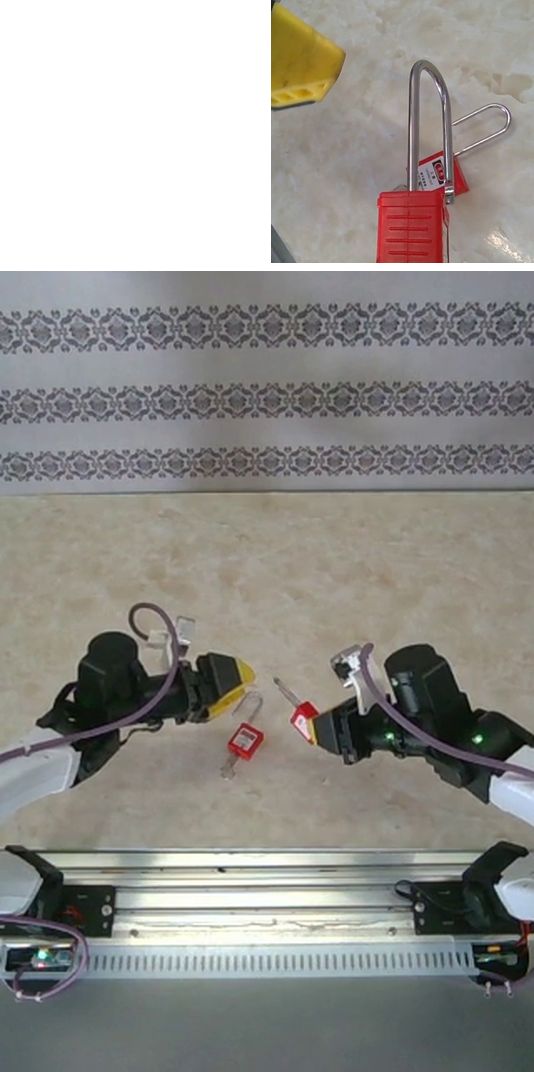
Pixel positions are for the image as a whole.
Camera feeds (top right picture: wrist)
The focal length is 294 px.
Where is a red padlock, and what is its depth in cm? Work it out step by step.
Position in the image: (410, 249)
Opposite edges: (378, 201), (444, 207)
Apparent size = sqrt((444 - 378)**2 + (207 - 201)**2) = 66 px
Actual size ~ 2.0 cm
Distance from the camera = focal length * actual size / apparent size = 294 * 2.0 / 66 = 8.9 cm
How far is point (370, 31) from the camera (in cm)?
40.2
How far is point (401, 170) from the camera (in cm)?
29.9
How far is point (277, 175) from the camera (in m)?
0.39
